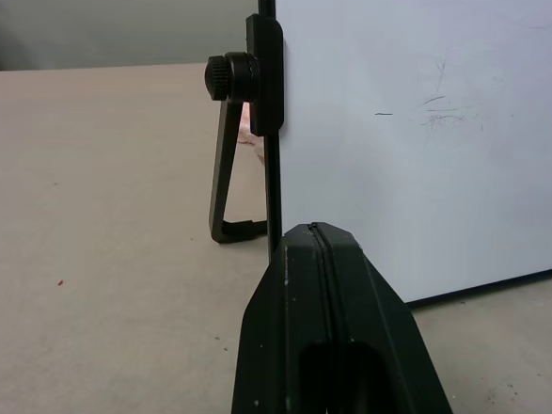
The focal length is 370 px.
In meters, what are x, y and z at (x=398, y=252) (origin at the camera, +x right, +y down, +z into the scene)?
(0.049, 0.018, 0.149)

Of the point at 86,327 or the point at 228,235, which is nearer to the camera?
the point at 86,327

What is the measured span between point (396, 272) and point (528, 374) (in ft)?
0.204

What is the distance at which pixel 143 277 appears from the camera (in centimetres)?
18.6

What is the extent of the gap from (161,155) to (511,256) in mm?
248

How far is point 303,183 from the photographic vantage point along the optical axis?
13.0 cm

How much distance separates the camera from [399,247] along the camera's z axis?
5.83 inches

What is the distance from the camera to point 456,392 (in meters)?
0.136

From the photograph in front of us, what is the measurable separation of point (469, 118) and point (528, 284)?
0.097m

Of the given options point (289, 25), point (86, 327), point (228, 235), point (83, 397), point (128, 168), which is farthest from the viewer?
point (128, 168)

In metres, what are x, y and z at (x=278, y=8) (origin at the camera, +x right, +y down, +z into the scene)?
(0.001, -0.059, 0.110)

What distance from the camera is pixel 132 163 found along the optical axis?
0.951ft

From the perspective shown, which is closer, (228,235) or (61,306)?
(61,306)

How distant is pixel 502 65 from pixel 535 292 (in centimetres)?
11.0

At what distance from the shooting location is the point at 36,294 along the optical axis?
176mm

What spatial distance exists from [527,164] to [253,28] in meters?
0.122

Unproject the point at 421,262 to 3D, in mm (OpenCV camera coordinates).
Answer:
(60, 23, 153)

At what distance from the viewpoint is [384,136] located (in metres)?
0.131

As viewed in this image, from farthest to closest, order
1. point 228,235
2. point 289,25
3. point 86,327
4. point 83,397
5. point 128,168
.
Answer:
point 128,168 → point 228,235 → point 86,327 → point 83,397 → point 289,25

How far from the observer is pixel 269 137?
0.400 ft

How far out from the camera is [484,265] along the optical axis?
0.537ft

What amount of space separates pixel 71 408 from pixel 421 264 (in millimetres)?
144

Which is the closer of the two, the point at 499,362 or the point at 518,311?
the point at 499,362
